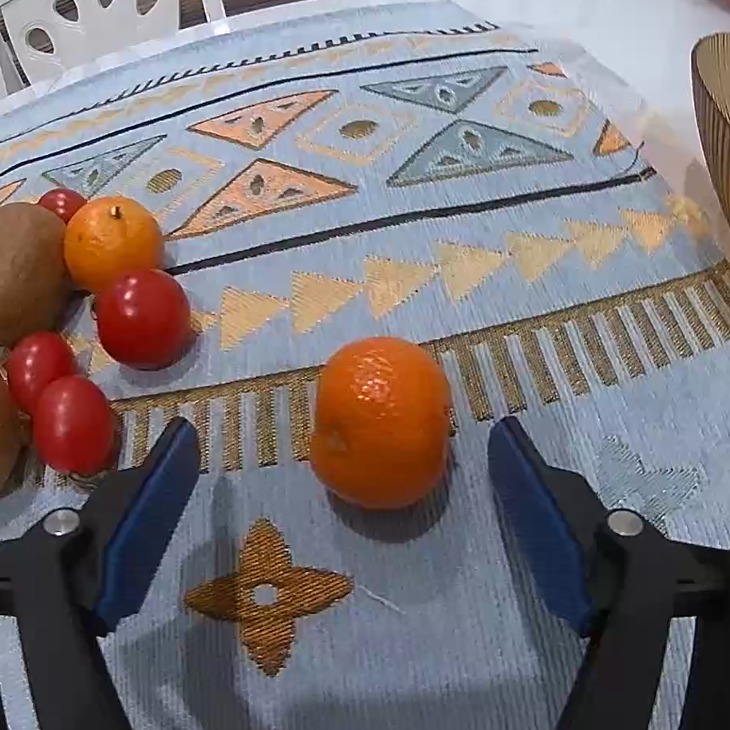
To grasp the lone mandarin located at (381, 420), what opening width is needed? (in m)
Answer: 0.030 m or so.
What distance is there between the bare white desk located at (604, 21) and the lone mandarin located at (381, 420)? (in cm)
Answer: Looks like 44.2 cm.
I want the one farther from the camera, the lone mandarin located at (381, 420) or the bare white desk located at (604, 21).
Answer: The bare white desk is deeper.
